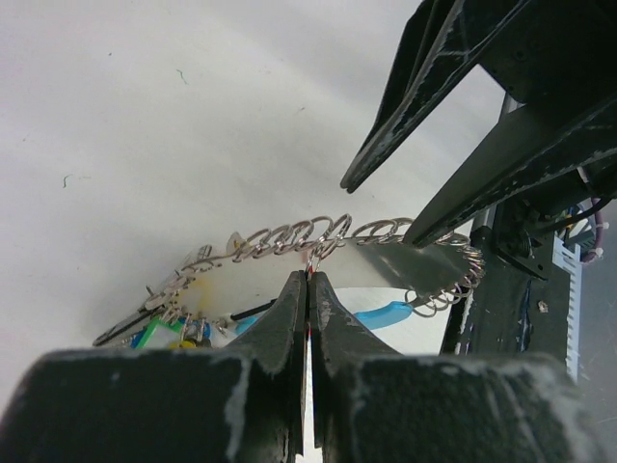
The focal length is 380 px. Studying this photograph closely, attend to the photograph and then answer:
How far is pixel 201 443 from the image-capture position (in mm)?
29

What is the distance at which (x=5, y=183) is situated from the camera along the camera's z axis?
24.1 cm

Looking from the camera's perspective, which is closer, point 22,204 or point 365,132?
point 22,204

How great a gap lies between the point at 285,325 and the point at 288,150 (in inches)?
10.34

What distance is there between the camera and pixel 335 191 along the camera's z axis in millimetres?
336

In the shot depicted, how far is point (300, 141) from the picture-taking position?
345 millimetres

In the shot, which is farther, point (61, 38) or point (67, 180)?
point (61, 38)

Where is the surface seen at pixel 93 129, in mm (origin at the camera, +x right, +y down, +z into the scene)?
(-164, -75, 278)

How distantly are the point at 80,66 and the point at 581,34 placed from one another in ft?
1.088

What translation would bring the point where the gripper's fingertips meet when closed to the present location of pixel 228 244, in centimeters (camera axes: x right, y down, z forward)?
(-5.9, -0.9, 11.9)

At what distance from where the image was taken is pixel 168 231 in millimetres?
266

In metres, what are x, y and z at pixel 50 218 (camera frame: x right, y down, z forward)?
(-0.172, -0.008, 0.242)

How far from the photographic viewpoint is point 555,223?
1.328ft

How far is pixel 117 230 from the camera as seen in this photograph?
0.255 metres

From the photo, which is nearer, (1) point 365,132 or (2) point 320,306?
(2) point 320,306

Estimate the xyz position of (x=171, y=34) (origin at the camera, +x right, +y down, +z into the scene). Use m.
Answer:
(-0.132, -0.181, 0.343)

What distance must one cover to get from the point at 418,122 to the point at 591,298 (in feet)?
1.295

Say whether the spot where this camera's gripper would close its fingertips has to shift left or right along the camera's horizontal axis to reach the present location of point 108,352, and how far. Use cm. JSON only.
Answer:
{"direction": "left", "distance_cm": 1.7}

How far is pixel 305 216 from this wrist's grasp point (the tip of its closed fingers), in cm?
16.7

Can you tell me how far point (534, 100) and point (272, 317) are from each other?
4.70 inches

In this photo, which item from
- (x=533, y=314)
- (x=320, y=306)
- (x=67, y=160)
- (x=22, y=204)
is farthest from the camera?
(x=533, y=314)

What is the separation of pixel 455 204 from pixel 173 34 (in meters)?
0.328

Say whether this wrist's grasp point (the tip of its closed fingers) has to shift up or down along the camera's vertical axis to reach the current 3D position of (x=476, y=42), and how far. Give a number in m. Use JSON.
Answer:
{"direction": "up", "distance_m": 0.071}

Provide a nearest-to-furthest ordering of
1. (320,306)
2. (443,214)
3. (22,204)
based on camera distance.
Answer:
(320,306) < (443,214) < (22,204)

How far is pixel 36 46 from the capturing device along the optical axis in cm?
28.9

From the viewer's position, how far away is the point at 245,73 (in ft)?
1.164

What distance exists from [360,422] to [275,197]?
286mm
